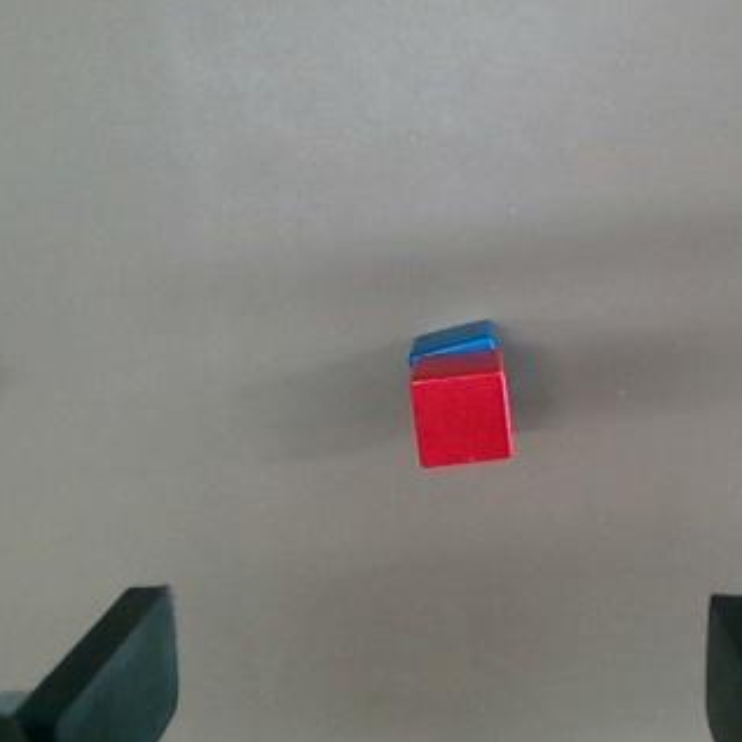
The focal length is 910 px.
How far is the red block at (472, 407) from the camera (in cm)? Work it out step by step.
Physical span ≈ 4.9 cm
Opposite edges: (415, 414), (508, 403)
Apparent span = √((508 − 415)² + (414 − 403)²) = 94 px
Distance from the camera = focal length × physical span ÷ apparent span = 910 × 4.9 ÷ 94 = 47.4 cm
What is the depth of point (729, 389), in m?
0.58
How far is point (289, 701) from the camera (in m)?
0.60
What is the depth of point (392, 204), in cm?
54.9
